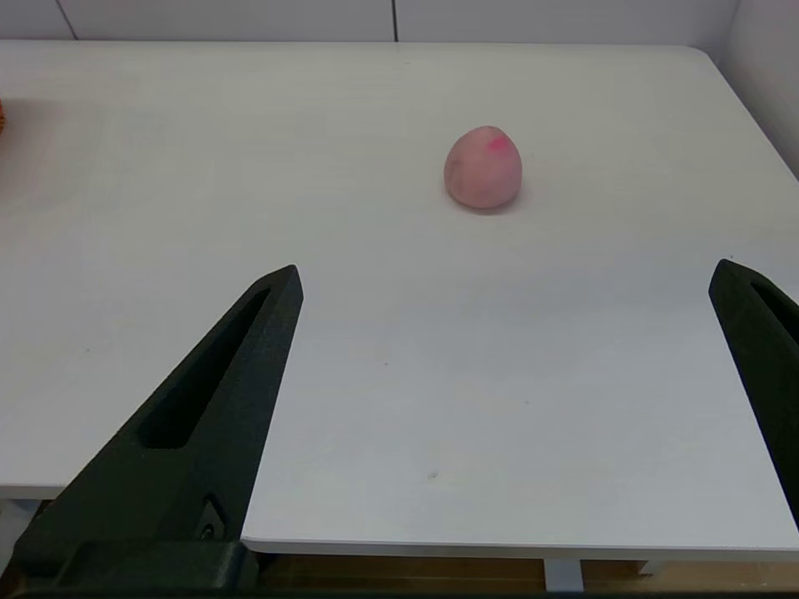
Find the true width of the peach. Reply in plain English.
Somewhere near 5.9 centimeters.
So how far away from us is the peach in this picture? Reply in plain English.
I'd estimate 38.9 centimeters.
